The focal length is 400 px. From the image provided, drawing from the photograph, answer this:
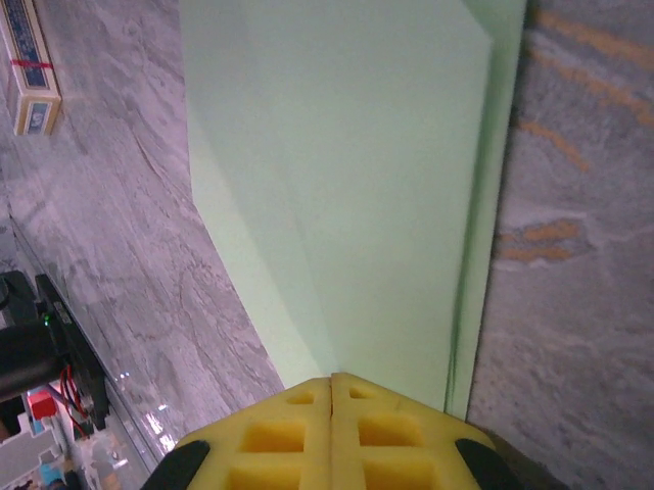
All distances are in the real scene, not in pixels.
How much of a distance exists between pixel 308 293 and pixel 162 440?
189 millimetres

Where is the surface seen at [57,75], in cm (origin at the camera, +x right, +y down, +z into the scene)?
(-15.2, -9.6, 22.2)

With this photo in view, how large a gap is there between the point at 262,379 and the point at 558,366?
0.292 ft

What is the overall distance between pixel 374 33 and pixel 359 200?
2.8cm

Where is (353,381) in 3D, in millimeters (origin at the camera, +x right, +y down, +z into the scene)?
(5, 29, 86)

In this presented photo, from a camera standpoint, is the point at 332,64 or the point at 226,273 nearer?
the point at 332,64

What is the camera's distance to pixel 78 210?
0.258 metres

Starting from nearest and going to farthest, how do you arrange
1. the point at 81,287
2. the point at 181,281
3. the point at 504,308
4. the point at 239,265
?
the point at 504,308
the point at 239,265
the point at 181,281
the point at 81,287

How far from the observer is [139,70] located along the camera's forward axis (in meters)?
0.141

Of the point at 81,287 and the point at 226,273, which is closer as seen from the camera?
the point at 226,273

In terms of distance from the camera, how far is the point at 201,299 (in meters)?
0.144

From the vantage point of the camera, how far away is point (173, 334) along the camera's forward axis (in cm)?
17.4

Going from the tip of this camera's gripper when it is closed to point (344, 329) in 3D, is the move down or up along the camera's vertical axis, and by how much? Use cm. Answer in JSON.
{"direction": "up", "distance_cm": 1.7}

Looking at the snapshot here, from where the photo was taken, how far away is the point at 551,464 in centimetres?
6.1

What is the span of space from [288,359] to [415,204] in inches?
2.46

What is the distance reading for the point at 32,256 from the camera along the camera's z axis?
49.8 centimetres

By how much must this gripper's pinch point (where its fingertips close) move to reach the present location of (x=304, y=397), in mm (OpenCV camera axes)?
(-6, -4, -12)

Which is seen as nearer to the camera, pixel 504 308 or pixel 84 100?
pixel 504 308

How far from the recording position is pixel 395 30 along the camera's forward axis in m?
0.062

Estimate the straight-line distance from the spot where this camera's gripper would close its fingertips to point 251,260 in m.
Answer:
0.042

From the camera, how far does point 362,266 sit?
0.079m

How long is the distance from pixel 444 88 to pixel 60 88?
244 mm

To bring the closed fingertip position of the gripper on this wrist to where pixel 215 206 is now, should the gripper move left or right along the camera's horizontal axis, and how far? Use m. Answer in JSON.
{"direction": "left", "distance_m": 0.035}

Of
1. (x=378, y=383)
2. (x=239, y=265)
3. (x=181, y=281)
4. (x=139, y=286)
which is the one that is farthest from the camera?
(x=139, y=286)

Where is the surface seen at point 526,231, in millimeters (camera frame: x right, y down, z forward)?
(28, -2, 56)

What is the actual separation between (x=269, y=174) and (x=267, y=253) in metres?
0.021

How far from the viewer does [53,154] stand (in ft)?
0.902
